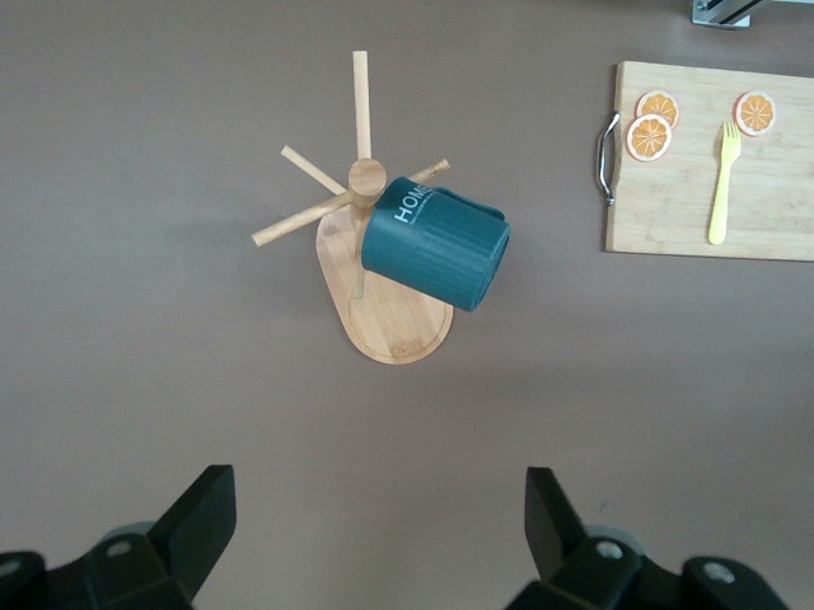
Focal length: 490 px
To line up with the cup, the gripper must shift right.
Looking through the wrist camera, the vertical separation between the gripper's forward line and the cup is 10 cm up.
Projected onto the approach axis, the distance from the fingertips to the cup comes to 21 cm.
